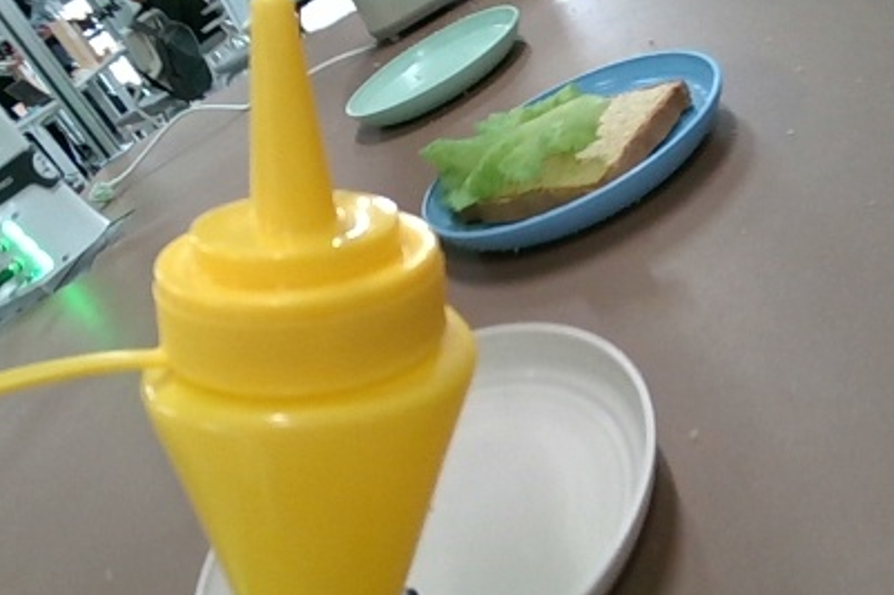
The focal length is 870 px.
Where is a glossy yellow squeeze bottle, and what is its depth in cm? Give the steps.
Position in the image: (306, 395)
Edge pixels: (179, 472), (471, 366)
Apparent span = sqrt((471 - 179)^2 + (472 - 366)^2) = 311 px
True span: about 3.9 cm
Depth = focal length * true span / apparent span = 870 * 3.9 / 311 = 10.9 cm
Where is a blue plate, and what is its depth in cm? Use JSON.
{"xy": [638, 72], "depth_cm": 58.1}
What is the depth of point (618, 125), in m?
0.517
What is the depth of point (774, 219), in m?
0.399
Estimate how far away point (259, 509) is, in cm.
10.5
